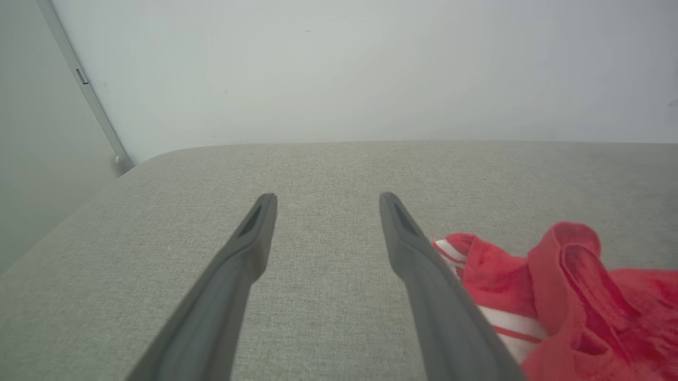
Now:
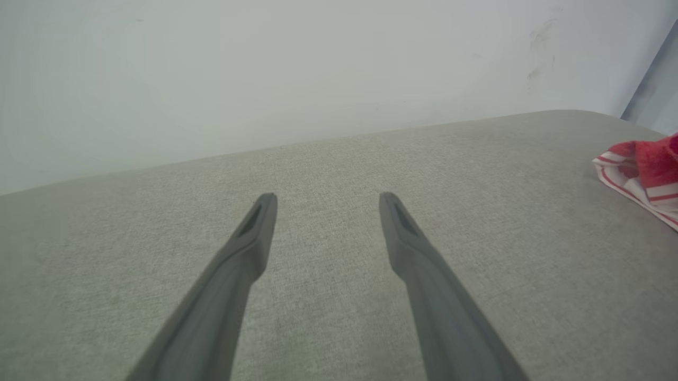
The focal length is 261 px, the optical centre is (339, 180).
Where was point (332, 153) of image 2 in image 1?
[453, 150]
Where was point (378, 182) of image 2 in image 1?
[496, 177]
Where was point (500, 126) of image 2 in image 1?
[623, 149]
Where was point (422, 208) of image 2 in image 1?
[535, 202]
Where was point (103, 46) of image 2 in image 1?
[281, 50]
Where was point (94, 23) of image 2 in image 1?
[279, 32]
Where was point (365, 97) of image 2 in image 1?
[480, 106]
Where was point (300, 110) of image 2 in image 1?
[416, 112]
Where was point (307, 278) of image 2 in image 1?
[443, 229]
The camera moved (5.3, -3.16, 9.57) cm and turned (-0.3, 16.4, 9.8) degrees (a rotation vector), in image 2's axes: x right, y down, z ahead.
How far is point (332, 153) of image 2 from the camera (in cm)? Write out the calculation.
In image 1: (453, 150)
Lens distortion: small
Without the rotation = (453, 150) rotated by (0.3, -16.4, -9.8) degrees = (366, 139)
Parallax in x = 366 - 332 = 34 px
Pixels from centre = 366 - 339 = 27 px
Depth = (focal length * move right - pixels from centre * move ahead) / parallax = (261 * 5.3 - 27 * 9.57) / 34 = (1383.3 - 258.39) / 34 = 1124.91 / 34 = 33.1 cm
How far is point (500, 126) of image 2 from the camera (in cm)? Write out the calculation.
In image 1: (623, 149)
Lens distortion: too large to triangulate
Depth ≈ 40.5 cm
